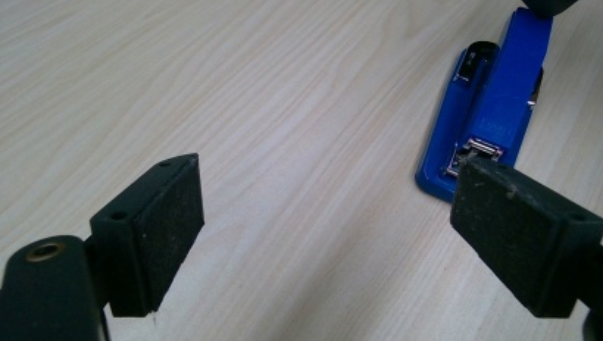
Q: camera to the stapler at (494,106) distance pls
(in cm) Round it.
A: About 18 centimeters.
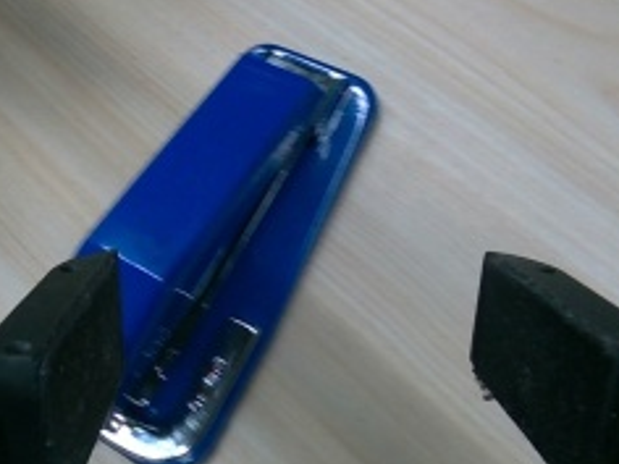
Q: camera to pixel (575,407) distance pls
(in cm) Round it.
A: About 8 centimeters.
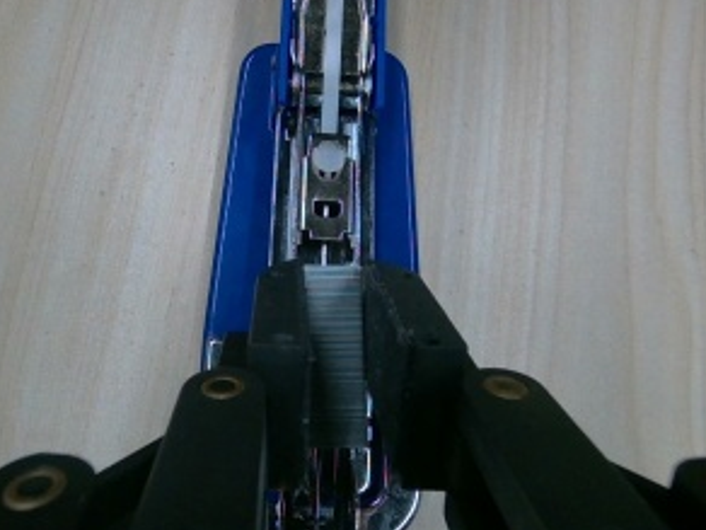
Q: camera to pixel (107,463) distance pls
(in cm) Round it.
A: About 13 centimeters.
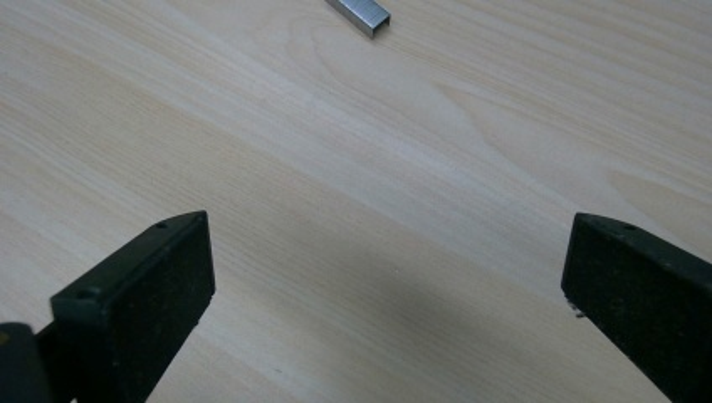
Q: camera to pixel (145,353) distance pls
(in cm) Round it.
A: About 7 centimeters.
